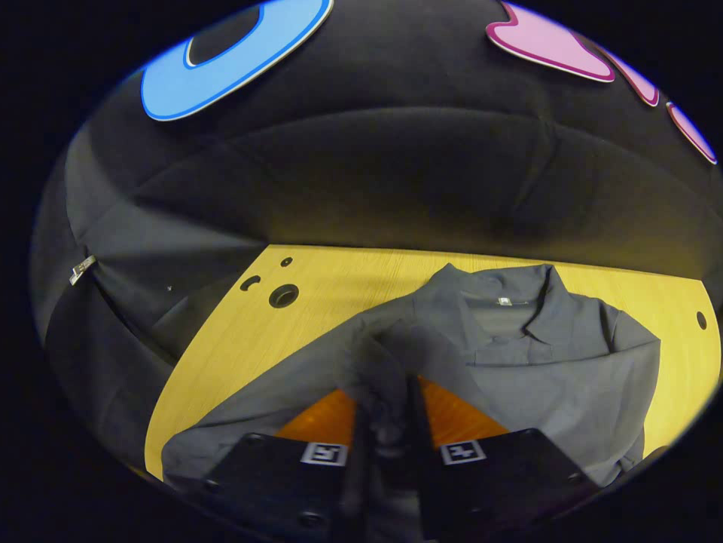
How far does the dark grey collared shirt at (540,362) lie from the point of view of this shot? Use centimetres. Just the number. 19.8
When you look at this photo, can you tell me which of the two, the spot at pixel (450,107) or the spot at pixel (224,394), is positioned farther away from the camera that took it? spot at pixel (224,394)
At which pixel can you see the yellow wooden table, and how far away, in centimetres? (321,271), 41.7 cm
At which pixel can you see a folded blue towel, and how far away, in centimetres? not in frame
